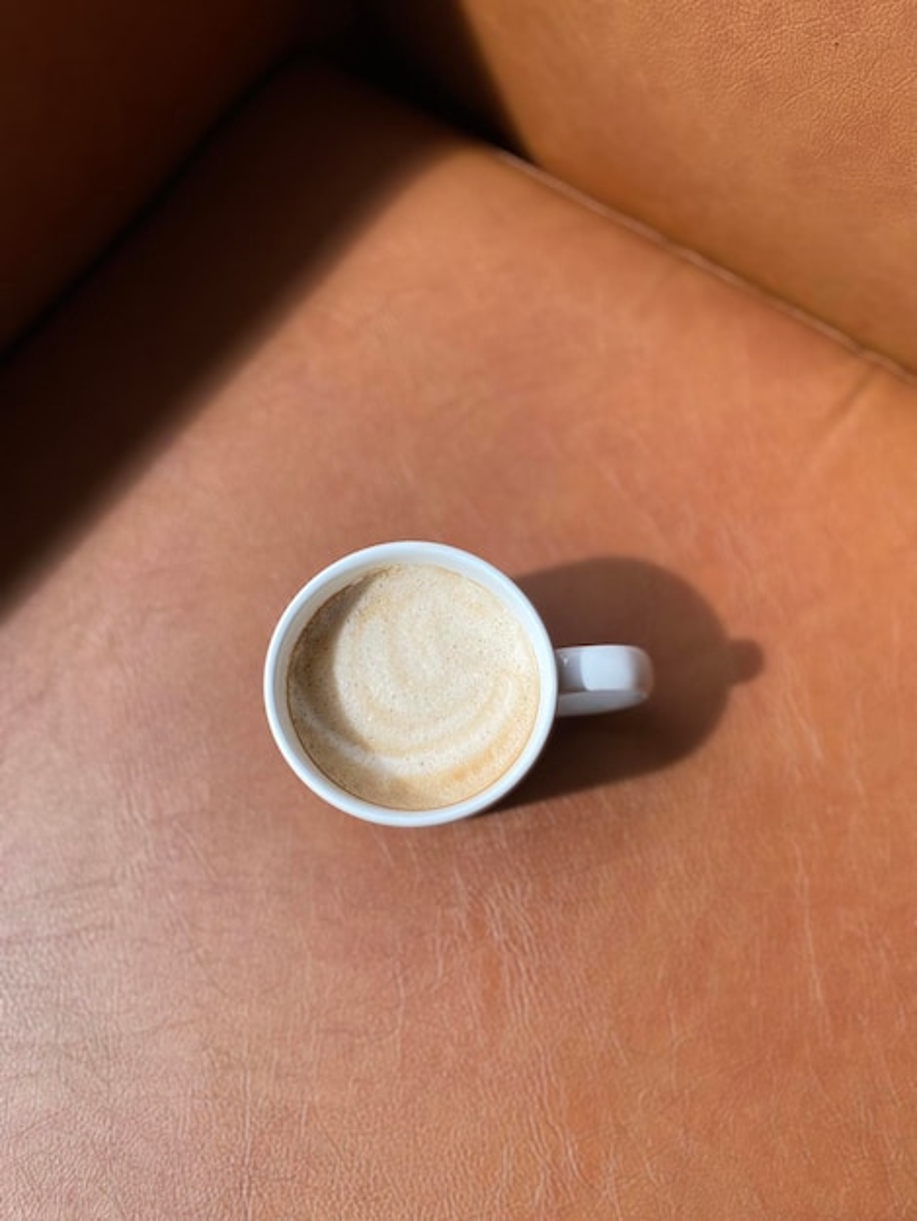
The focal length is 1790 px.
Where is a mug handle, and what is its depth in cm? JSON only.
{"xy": [601, 677], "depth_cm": 52.2}
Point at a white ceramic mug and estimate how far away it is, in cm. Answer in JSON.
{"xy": [557, 675], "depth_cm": 52.4}
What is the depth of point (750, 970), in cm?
54.9
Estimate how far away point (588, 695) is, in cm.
53.0
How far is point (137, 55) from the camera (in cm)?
57.5
